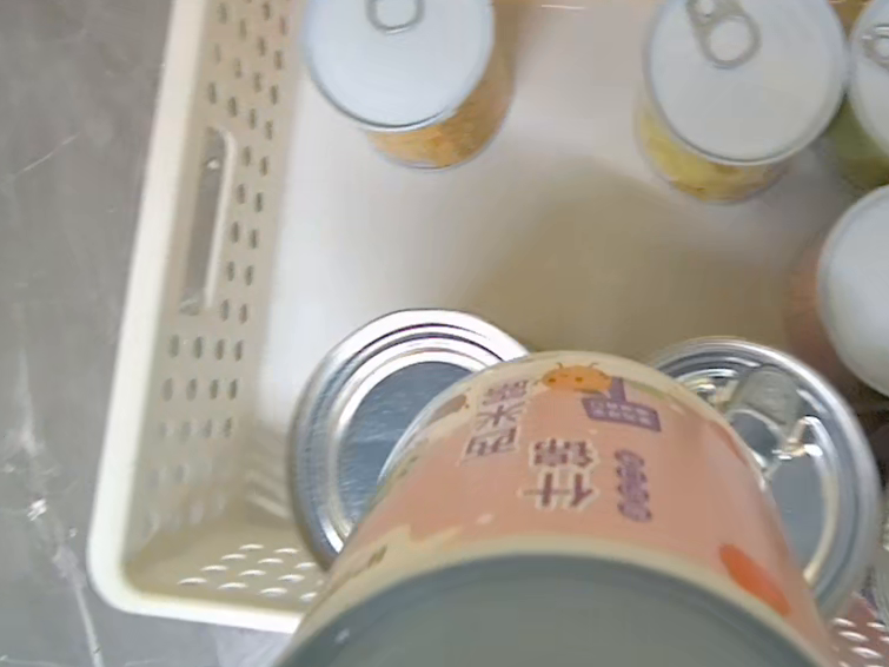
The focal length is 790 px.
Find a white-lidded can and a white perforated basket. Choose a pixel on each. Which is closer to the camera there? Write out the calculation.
White-lidded can: at (749, 45), depth ≈ 29.8 cm
White perforated basket: at (294, 237), depth ≈ 36.5 cm
Comparison: 29.8 < 36.5
Closer: white-lidded can
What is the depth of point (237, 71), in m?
0.333
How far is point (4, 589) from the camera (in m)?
0.353
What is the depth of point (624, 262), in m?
0.351
